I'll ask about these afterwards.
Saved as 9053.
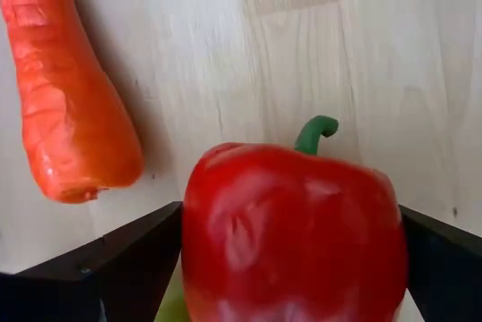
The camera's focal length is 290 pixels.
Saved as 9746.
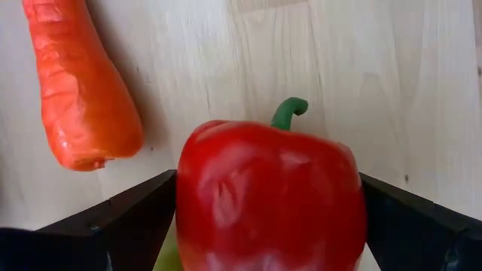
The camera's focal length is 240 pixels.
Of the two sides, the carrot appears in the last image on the left.
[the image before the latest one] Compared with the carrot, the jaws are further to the right in the image.
